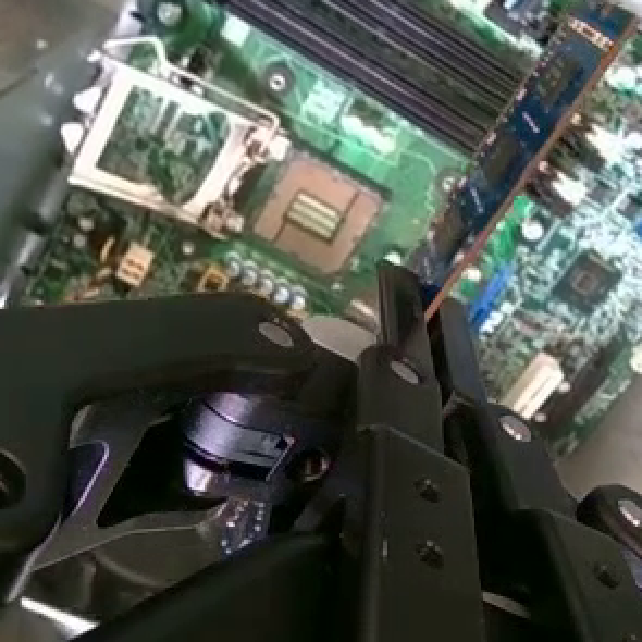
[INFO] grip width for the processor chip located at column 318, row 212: 3.9 centimeters
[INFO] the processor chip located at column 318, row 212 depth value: 33.5 centimeters
